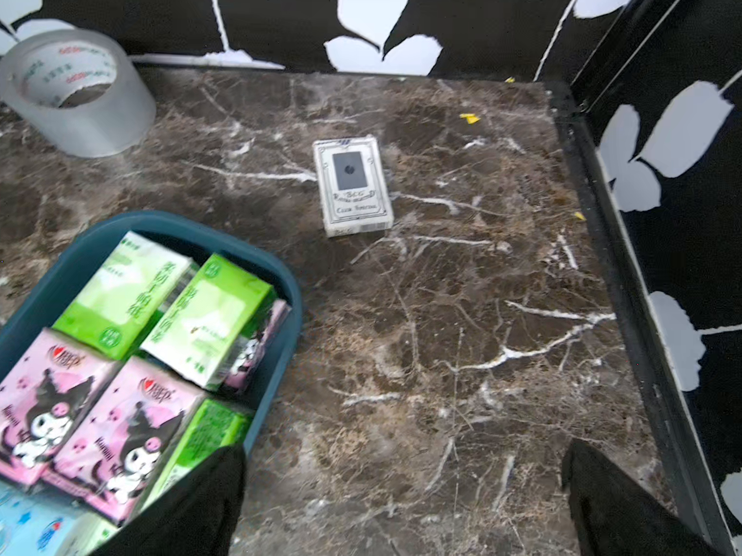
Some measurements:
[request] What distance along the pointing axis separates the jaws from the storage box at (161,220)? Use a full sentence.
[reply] Looking down the gripper's axis, the fingertips are behind the storage box at (161,220) by 0.162 metres.
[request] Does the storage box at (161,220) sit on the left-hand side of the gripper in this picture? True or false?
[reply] true
